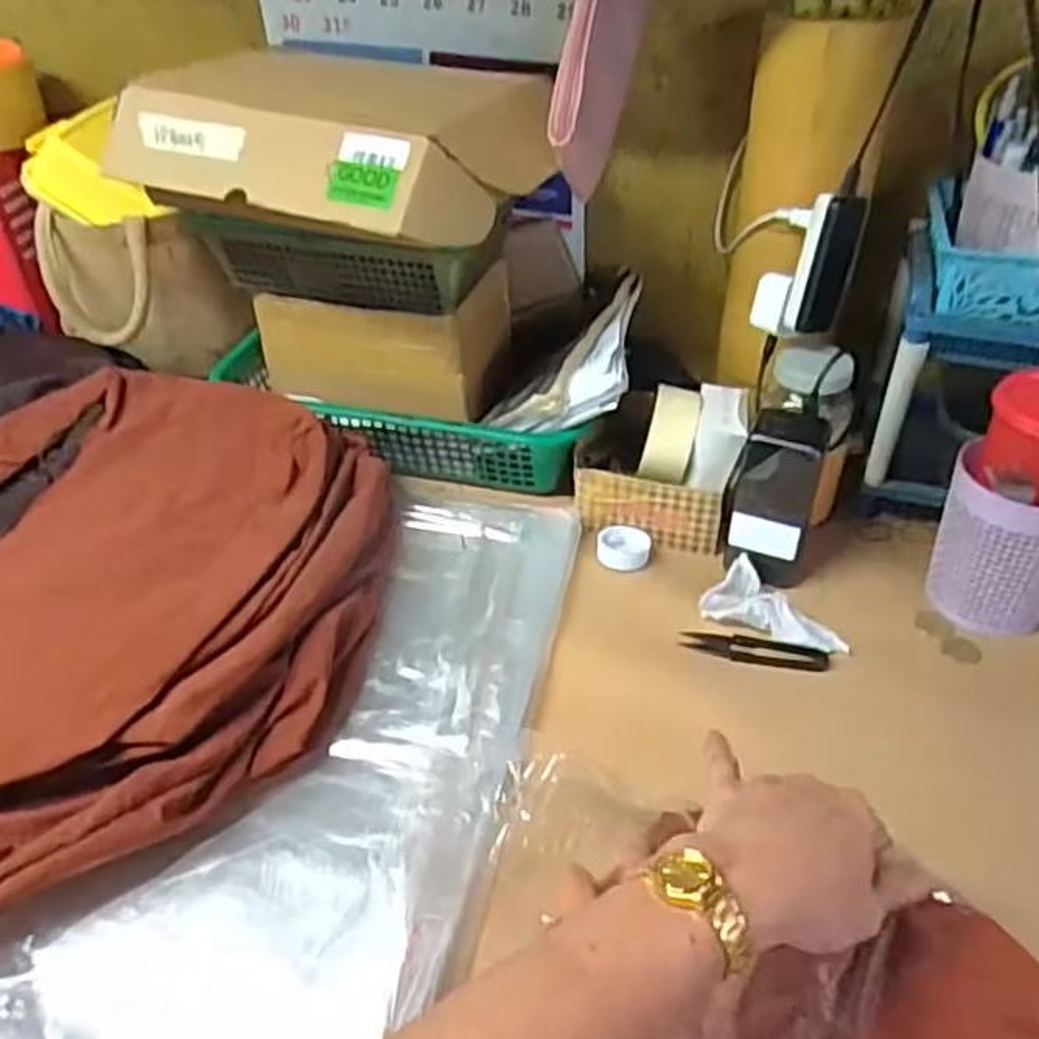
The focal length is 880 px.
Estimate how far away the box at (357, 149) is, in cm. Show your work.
Edge pixels: (110, 128), (558, 170)
True size: about 34.2 cm
Apparent size = sqrt((558 - 110)^2 + (170 - 128)^2) = 450 px
Distance = focal length * true size / apparent size = 880 * 34.2 / 450 = 66.9 cm
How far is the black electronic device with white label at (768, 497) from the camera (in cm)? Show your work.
Edge pixels: (803, 411), (764, 583)
True size: about 13.1 cm
Apparent size = sqrt((803 - 764)^2 + (583 - 411)^2) = 176 px
Distance = focal length * true size / apparent size = 880 * 13.1 / 176 = 65.5 cm
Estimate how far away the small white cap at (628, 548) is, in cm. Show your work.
Edge pixels: (595, 548), (652, 548)
True size: about 4.6 cm
Apparent size = 652 - 595 = 57 px
Distance = focal length * true size / apparent size = 880 * 4.6 / 57 = 71.0 cm
